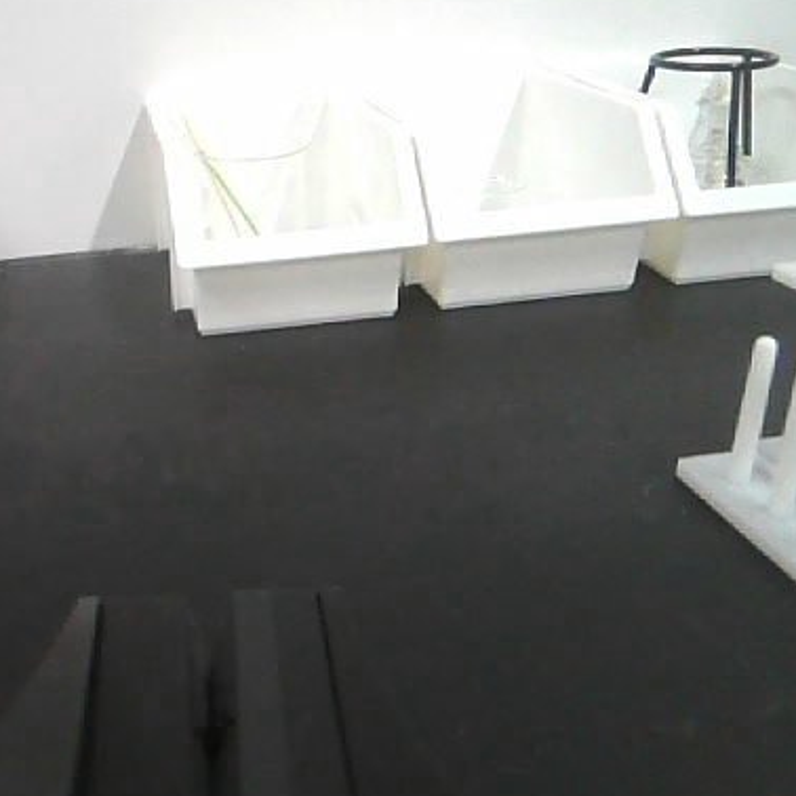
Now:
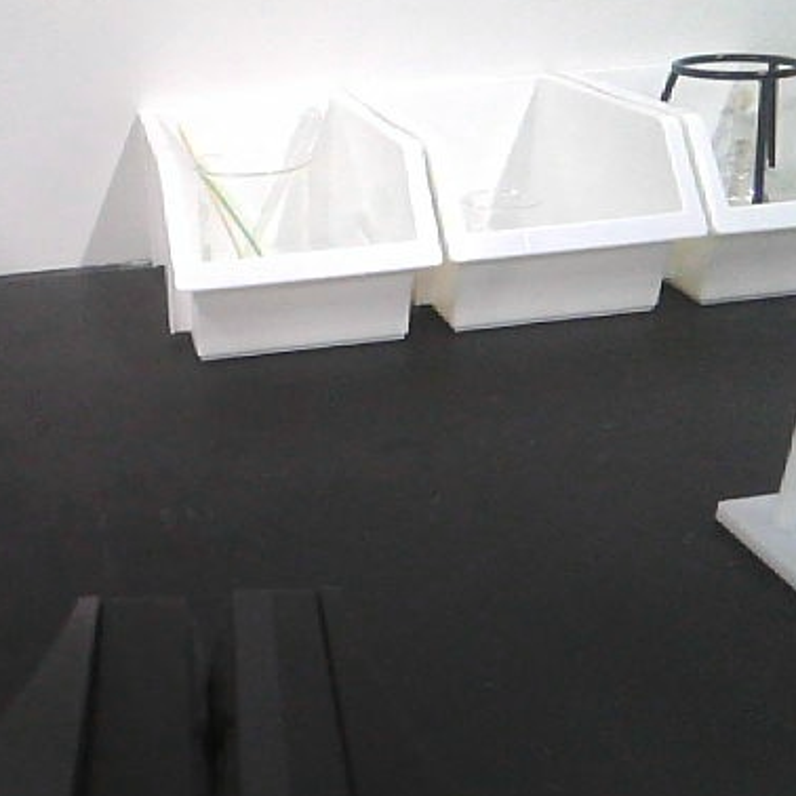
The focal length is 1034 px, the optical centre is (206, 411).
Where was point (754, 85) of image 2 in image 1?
[728, 76]
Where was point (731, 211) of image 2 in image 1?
[702, 195]
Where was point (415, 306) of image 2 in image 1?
[405, 285]
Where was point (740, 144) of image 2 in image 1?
[715, 132]
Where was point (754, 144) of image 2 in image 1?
[727, 132]
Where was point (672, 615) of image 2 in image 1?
[628, 557]
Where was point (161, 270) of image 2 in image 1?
[165, 254]
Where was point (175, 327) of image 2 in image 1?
[178, 305]
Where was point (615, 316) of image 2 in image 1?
[593, 295]
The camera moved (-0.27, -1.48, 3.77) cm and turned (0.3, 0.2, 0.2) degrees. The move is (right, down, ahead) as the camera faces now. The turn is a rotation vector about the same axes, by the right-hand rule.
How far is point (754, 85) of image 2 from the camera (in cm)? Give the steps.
Same point in image 1: (728, 76)
Lens distortion: small
With the camera's turn undone = (728, 76) rotated by (-0.3, -0.2, -0.2) degrees = (721, 81)
Parallax in x = 721 - 754 = -33 px
Pixels from centre = 721 - 206 = 515 px
Depth = (focal length · move right - pixels from centre · move ahead) / parallax = (1034 · (-0.27) - 515 · 3.77) / (-33) = (-279.18 - 1941.55) / (-33) = -2220.73 / (-33) = 67.3 cm
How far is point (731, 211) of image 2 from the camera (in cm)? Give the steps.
Same point in image 1: (702, 195)
Lens distortion: small
With the camera's turn undone = (702, 195) rotated by (-0.3, -0.2, -0.2) degrees = (696, 199)
Parallax in x = 696 - 731 = -35 px
Pixels from centre = 696 - 206 = 490 px
Depth = (focal length · move right - pixels from centre · move ahead) / parallax = (1034 · (-0.27) - 490 · 3.77) / (-35) = (-279.18 - 1847.3) / (-35) = -2126.48 / (-35) = 60.8 cm
